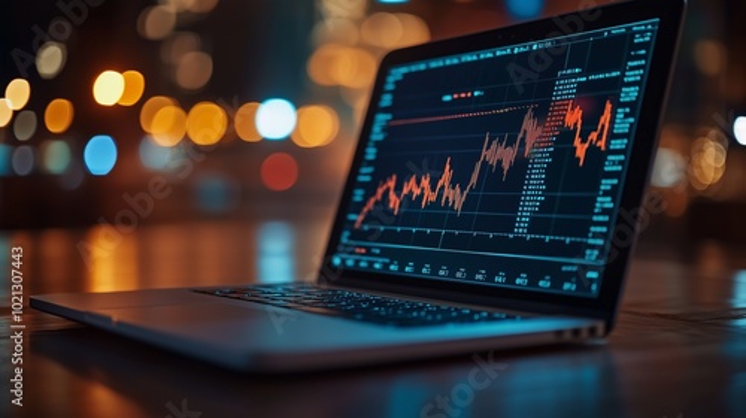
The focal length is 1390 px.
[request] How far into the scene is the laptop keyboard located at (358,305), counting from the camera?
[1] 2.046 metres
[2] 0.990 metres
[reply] [2]
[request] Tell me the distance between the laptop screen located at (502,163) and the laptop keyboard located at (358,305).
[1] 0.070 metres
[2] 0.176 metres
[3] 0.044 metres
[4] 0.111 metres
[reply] [2]
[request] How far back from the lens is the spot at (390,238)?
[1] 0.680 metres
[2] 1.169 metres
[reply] [2]
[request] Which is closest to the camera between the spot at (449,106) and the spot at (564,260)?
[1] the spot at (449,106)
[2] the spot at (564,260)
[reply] [2]
